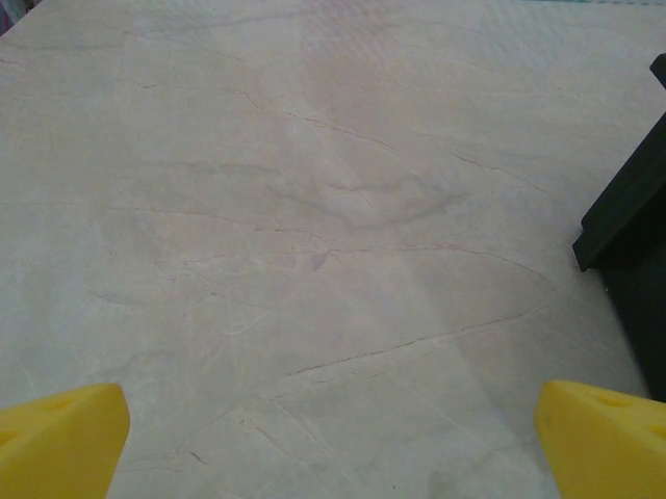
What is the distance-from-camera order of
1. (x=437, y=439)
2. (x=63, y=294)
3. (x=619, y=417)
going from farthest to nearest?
1. (x=63, y=294)
2. (x=437, y=439)
3. (x=619, y=417)

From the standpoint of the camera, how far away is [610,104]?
25.6 centimetres

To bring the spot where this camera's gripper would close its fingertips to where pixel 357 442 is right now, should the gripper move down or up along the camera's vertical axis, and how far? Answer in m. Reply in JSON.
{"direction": "down", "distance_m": 0.030}

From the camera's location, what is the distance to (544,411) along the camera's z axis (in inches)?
3.56

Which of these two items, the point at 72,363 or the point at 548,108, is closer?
the point at 72,363

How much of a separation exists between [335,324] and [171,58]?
9.24 inches

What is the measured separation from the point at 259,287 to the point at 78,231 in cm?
9.4

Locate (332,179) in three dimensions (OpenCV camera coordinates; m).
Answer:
(0.003, -0.037, 0.214)

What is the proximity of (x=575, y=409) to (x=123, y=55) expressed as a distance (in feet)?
1.092

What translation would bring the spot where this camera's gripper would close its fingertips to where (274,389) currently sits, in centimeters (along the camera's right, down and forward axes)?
(-2.0, 1.5, 5.6)

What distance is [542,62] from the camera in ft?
0.937

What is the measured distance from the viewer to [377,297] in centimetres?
17.2

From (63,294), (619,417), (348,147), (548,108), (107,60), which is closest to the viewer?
(619,417)

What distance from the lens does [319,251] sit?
0.610ft

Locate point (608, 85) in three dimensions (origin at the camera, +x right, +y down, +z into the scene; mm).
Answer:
(187, -110, 269)

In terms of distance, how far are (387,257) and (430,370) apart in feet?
0.176

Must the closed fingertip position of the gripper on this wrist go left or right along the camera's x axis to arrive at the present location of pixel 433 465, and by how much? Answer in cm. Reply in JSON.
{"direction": "right", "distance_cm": 3.4}

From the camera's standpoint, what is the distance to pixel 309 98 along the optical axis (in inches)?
10.15

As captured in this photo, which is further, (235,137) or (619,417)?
(235,137)

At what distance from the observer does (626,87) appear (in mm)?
267

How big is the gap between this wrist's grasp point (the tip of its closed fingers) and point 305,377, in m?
0.060

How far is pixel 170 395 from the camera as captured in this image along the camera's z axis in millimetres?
147

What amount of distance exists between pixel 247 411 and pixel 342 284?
63 mm

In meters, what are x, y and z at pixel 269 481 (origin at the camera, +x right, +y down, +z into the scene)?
(-0.019, 0.075, 0.131)

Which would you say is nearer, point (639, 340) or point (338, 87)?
point (639, 340)

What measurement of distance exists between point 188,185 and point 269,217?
48 millimetres

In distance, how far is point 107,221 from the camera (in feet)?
0.642
